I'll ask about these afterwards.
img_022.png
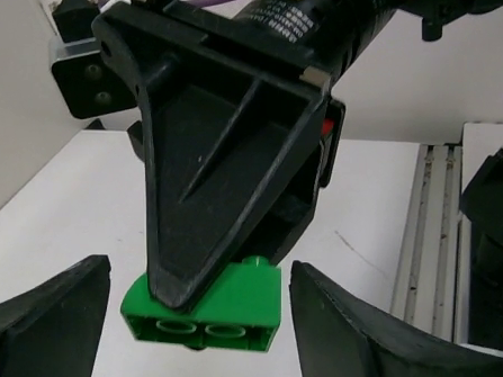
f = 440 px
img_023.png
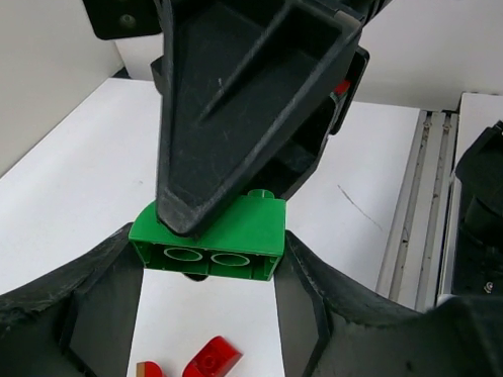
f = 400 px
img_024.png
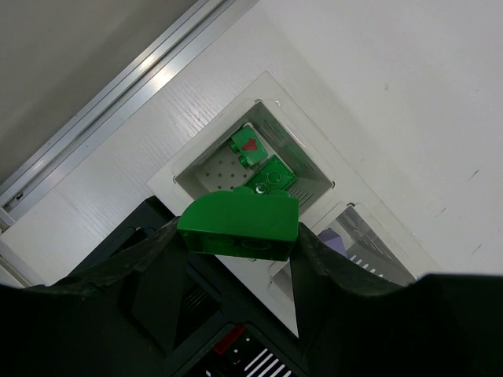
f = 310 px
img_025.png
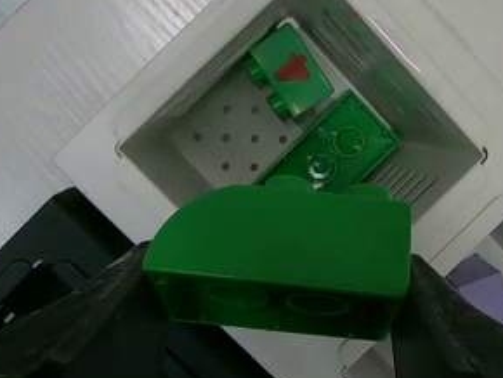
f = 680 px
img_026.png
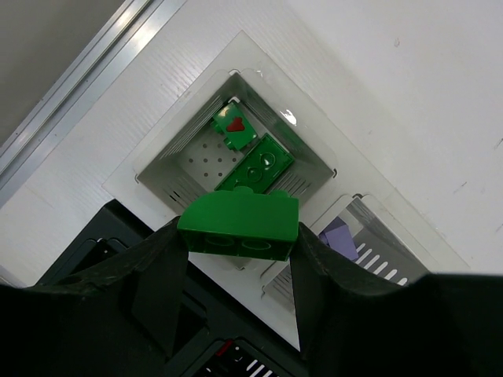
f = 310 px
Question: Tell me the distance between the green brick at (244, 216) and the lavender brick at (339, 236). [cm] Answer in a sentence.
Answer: The real-world distance between the green brick at (244, 216) and the lavender brick at (339, 236) is approximately 15 centimeters.

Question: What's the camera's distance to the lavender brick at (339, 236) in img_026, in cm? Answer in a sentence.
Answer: Measured from the camera, the lavender brick at (339, 236) in img_026 is 25 centimeters away.

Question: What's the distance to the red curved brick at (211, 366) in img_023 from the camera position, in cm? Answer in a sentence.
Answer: The distance from the camera to the red curved brick at (211, 366) in img_023 comes out to 41 centimeters.

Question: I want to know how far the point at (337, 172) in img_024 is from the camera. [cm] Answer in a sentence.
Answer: The point at (337, 172) in img_024 sits 20 centimeters from the camera.

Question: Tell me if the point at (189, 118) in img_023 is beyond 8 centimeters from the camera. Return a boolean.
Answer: true

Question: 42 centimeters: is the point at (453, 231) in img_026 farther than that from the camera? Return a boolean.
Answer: false

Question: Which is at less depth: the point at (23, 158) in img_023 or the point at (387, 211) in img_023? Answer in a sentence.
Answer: Between the point at (23, 158) in img_023 and the point at (387, 211) in img_023, the lens is nearest to the point at (387, 211) in img_023.

